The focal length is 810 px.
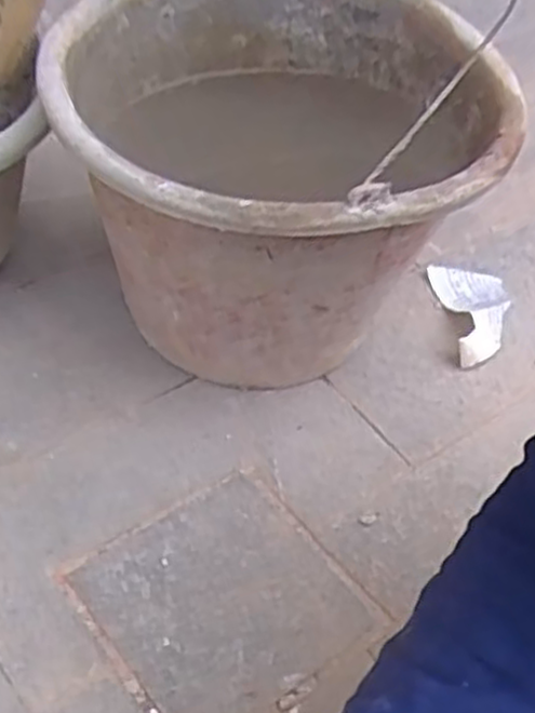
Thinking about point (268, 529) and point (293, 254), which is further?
point (268, 529)

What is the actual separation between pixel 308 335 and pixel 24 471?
21.2 centimetres

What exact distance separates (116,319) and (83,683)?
0.291m

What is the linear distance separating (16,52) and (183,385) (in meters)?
0.237

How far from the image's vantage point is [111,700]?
43.0cm

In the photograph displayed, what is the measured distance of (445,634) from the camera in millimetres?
270

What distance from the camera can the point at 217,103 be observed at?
2.108 feet

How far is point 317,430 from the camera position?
587 millimetres

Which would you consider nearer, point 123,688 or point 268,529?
point 123,688

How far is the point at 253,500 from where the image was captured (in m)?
0.536

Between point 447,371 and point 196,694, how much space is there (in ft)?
1.070

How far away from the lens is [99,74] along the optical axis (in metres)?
0.571

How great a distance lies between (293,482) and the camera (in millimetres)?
552

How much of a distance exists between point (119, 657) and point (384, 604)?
6.66 inches

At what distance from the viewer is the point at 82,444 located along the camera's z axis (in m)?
0.546

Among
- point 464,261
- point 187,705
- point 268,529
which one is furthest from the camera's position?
point 464,261

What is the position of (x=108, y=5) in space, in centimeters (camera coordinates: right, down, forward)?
(-10.3, -22.1, 55.4)

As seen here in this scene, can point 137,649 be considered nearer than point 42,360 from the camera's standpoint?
Yes

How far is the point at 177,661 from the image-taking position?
0.451 m

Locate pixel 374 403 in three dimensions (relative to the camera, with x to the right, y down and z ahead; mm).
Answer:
(80, 37, 612)

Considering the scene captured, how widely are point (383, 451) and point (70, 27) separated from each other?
33.8cm

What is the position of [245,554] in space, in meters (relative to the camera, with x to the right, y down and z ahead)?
(-0.014, 0.128, 0.506)

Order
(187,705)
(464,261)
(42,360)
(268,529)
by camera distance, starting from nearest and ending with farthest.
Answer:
(187,705)
(268,529)
(42,360)
(464,261)
